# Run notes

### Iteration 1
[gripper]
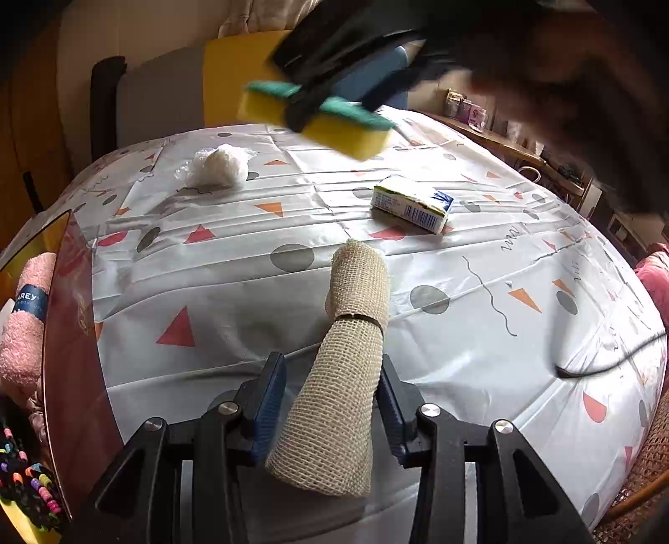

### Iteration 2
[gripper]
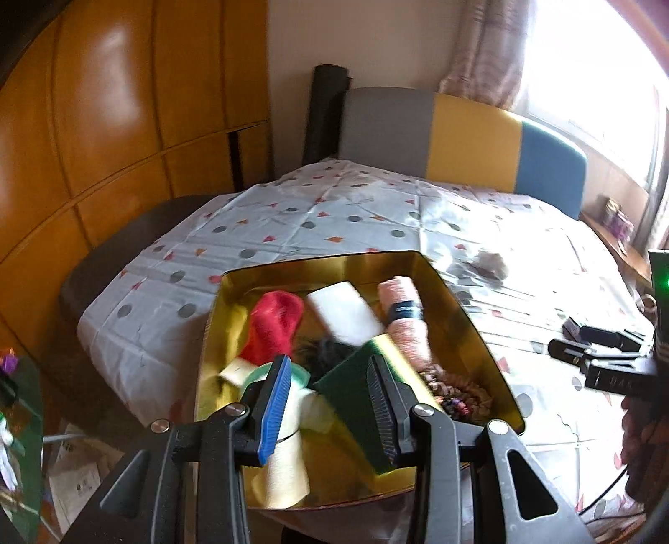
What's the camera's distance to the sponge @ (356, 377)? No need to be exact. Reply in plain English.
In this image, the depth of the sponge @ (356, 377) is roughly 0.19 m.
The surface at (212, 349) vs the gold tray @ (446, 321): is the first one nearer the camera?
yep
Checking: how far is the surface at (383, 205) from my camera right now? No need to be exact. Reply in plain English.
In this image, the depth of the surface at (383, 205) is roughly 0.58 m.
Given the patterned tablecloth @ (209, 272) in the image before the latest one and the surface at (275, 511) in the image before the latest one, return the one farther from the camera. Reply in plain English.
Looking at the patterned tablecloth @ (209, 272) in the image before the latest one and the surface at (275, 511) in the image before the latest one, the one further back is the patterned tablecloth @ (209, 272) in the image before the latest one.
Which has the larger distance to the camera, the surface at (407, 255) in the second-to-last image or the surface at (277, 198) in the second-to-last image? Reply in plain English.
Between the surface at (407, 255) in the second-to-last image and the surface at (277, 198) in the second-to-last image, the more distant from the lens is the surface at (277, 198) in the second-to-last image.
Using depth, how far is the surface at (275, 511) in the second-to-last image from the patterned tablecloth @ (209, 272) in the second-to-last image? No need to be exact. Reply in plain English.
A straight line from the surface at (275, 511) in the second-to-last image to the patterned tablecloth @ (209, 272) in the second-to-last image would be 0.15 m long.
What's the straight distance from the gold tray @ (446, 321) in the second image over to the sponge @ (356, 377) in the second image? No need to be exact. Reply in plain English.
Straight-line distance, the gold tray @ (446, 321) in the second image to the sponge @ (356, 377) in the second image: 0.17 m.
